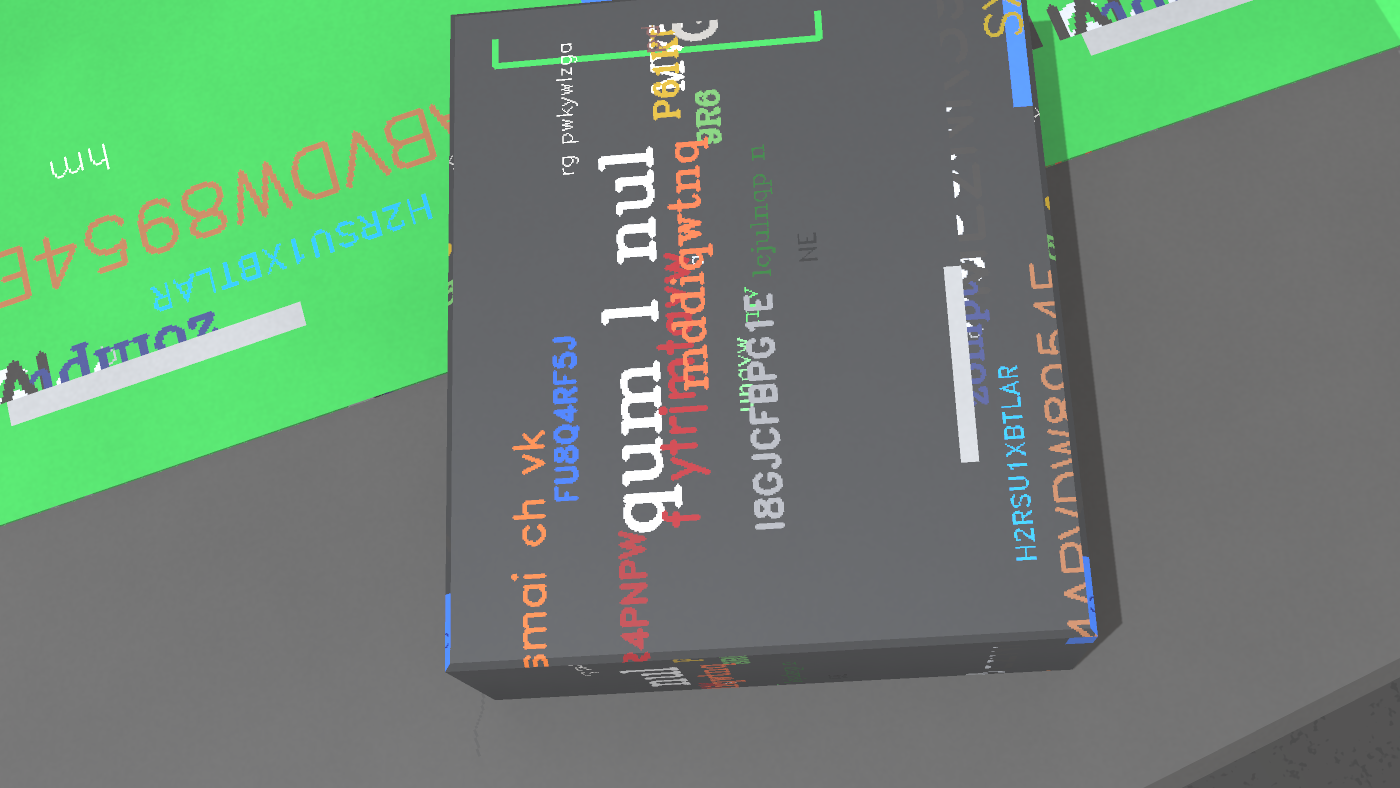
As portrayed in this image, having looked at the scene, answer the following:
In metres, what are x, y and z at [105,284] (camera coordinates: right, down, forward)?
(-0.083, -0.015, 0.232)

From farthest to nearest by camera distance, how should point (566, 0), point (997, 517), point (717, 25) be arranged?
1. point (566, 0)
2. point (717, 25)
3. point (997, 517)

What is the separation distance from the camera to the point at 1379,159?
219 millimetres

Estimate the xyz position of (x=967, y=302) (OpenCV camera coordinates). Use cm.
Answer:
(3.1, -1.0, 19.0)

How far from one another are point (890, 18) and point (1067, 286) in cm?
4.3

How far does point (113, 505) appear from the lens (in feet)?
0.731

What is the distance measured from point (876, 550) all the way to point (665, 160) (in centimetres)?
5.4

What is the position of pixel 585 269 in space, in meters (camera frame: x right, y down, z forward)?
(-0.014, -0.015, 0.196)

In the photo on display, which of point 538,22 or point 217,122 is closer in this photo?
point 538,22

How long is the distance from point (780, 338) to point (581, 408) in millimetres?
24

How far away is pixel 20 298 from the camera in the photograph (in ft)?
0.765

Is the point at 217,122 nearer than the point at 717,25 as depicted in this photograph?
No

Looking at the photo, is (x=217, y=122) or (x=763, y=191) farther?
(x=217, y=122)

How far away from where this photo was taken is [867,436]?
0.186 m

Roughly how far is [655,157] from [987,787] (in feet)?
0.282

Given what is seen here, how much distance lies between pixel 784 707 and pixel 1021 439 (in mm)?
47

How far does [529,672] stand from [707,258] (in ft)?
0.171

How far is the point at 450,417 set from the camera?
193mm

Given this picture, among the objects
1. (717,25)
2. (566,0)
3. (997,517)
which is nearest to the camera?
(997,517)

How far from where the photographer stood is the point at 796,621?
18.1 cm

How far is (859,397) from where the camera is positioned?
188 millimetres

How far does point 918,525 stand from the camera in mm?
183

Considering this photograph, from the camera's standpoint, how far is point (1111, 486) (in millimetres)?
209
